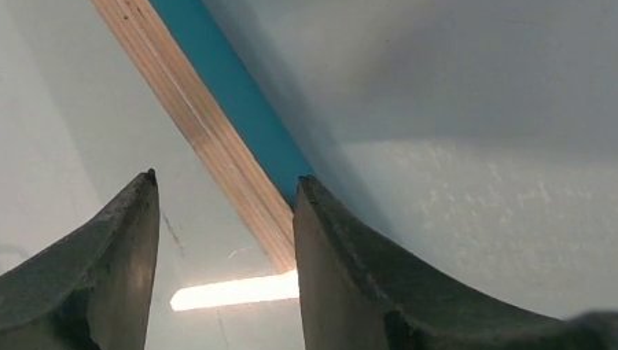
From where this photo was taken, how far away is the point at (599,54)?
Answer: I'd say 11.3 centimeters.
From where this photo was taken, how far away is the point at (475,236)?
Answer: I'd say 15.3 centimeters.
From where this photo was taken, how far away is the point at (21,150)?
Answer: I'd say 25.4 centimeters.
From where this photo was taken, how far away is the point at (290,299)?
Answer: I'd say 21.0 centimeters.
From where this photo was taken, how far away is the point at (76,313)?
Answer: I'd say 6.7 centimeters.
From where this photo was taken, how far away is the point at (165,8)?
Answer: I'd say 14.7 centimeters.
